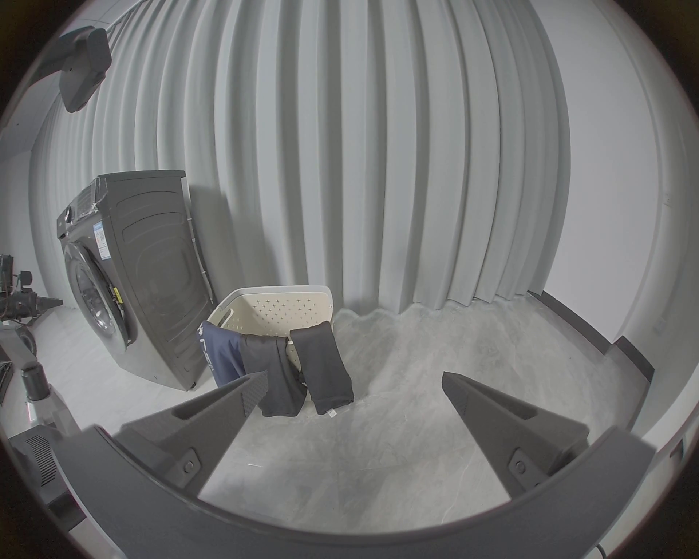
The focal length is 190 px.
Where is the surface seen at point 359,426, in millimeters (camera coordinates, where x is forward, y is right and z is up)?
(529, 31, -482)

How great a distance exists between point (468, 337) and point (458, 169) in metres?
0.840

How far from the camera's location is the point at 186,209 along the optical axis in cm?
61.9

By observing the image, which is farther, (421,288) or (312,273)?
(421,288)

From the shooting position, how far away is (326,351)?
45.8cm

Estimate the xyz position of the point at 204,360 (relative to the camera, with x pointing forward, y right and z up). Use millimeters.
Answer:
(700, -668, -372)

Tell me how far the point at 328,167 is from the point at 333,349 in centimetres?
71.3

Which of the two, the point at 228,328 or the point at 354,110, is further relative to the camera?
the point at 354,110

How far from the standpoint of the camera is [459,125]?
2.128ft

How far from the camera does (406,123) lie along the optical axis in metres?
0.666

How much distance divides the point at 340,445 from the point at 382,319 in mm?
686

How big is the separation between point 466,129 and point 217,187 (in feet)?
4.018

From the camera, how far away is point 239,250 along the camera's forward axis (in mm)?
827

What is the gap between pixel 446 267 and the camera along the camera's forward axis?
3.138 feet

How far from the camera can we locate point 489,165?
74.2 cm

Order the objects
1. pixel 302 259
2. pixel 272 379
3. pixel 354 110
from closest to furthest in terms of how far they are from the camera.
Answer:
pixel 272 379
pixel 354 110
pixel 302 259

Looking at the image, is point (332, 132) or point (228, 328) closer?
point (228, 328)

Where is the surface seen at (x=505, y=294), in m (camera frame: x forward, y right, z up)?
(1.130, 1.112, -0.105)

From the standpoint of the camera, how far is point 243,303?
66.7cm

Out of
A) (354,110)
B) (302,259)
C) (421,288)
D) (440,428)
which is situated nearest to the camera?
(440,428)

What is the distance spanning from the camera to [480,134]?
2.276 ft

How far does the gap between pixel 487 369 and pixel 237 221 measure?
51.82 inches

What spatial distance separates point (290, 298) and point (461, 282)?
3.182 feet
